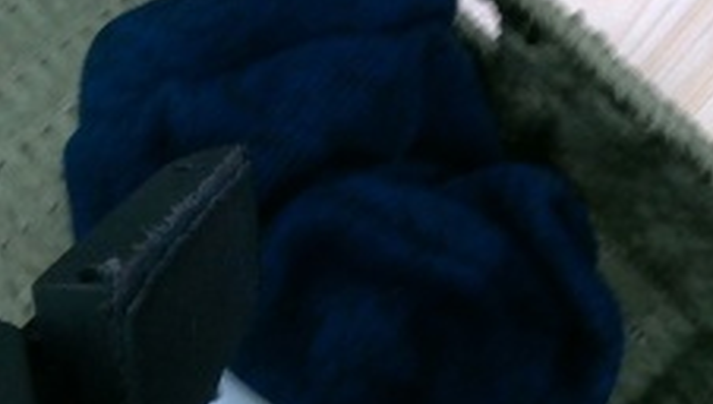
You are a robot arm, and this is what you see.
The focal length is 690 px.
the spot at (x=206, y=266)-the spot at (x=244, y=115) closer to camera	the spot at (x=206, y=266)
the spot at (x=361, y=153) camera distance	0.152 metres
range to the spot at (x=430, y=361)	0.146 metres
the spot at (x=578, y=364) distance from viewpoint	0.160 metres
distance camera to the spot at (x=298, y=83)	0.148 metres
